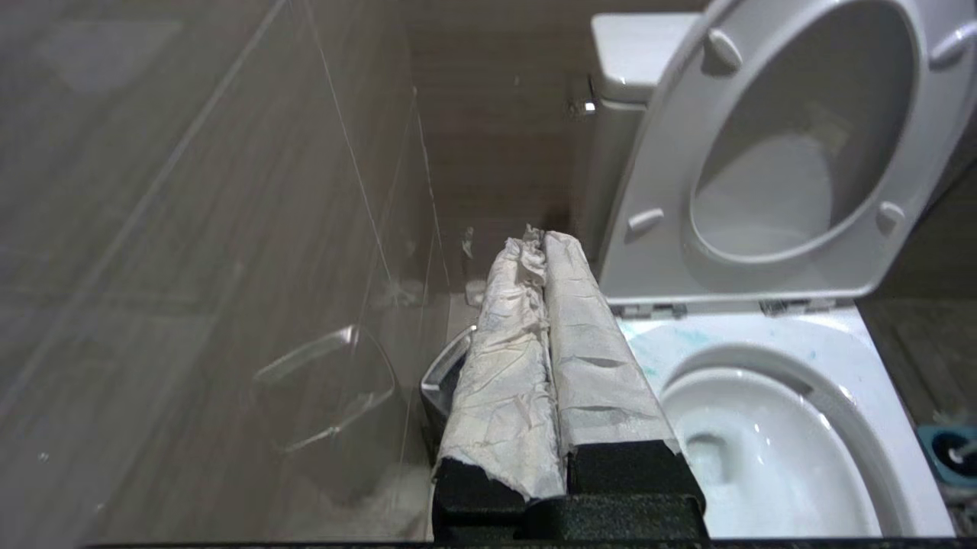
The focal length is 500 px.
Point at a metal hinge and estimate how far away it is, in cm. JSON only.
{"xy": [775, 307], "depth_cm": 73.9}
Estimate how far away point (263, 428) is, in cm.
34.1
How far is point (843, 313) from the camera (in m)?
0.73
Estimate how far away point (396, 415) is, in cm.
76.0
